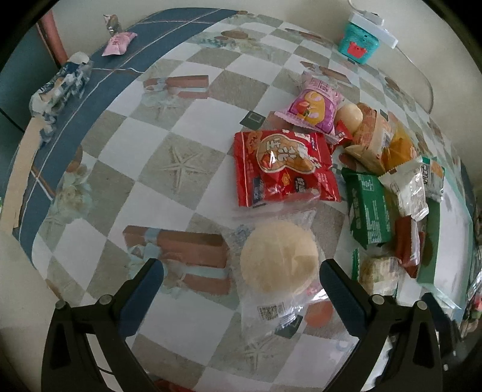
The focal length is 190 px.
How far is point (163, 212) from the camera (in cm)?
15.1
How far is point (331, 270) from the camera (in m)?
0.087
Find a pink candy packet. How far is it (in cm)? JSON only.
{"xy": [313, 109], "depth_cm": 15.4}
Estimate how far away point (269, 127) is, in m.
0.182
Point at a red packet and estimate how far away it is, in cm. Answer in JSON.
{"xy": [282, 165], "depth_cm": 14.1}
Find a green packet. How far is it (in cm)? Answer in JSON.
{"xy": [369, 216], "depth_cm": 14.1}
